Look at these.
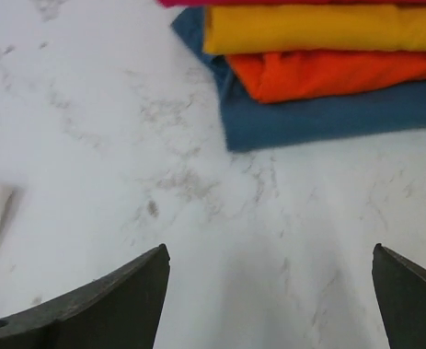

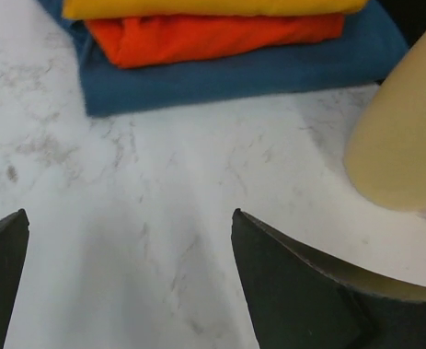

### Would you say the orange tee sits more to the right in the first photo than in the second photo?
yes

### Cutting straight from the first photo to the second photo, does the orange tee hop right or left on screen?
left

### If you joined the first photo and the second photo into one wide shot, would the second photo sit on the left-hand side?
no

